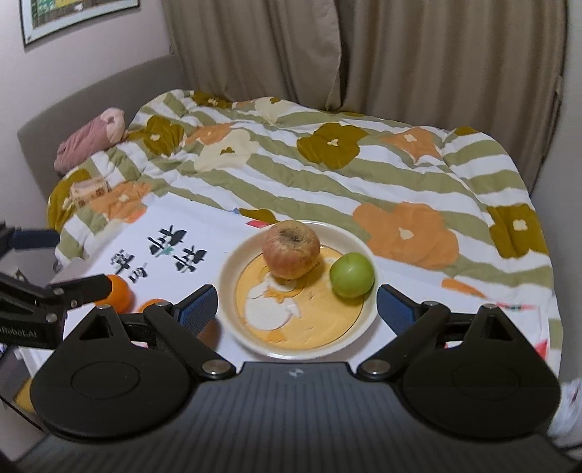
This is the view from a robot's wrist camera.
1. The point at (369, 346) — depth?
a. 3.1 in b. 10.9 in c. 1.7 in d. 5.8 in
b. 10.9 in
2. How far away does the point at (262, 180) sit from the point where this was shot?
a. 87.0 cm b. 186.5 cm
a. 87.0 cm
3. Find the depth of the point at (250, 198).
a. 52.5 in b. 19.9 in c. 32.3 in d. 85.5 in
c. 32.3 in
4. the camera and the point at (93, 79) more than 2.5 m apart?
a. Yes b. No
b. No
